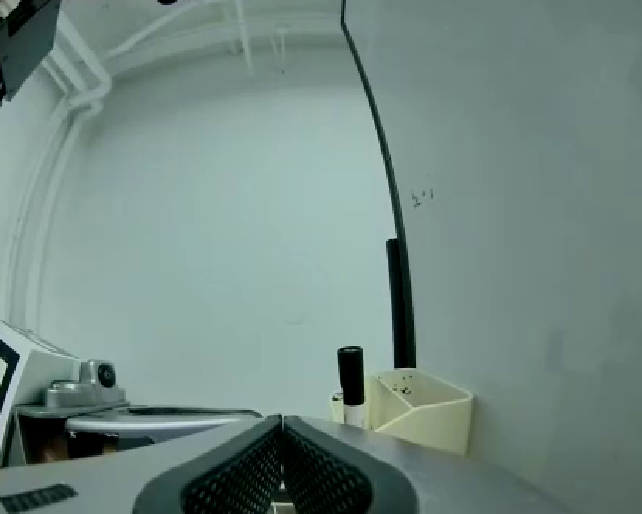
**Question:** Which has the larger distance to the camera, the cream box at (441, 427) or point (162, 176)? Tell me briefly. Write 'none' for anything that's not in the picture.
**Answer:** The more distant is point (162, 176).

